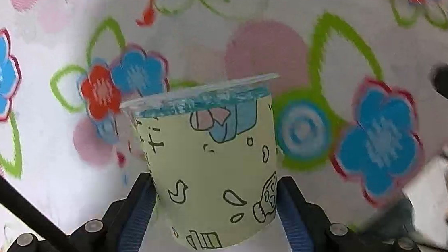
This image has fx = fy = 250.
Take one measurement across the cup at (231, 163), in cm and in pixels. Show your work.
Actual span ≈ 5.4 cm
Edges: (152, 177), (276, 156)
Span in the image = √((276 − 152)² + (177 − 156)²) = 126 px
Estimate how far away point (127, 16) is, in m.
0.160
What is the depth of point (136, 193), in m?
0.093
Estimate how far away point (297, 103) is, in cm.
15.5
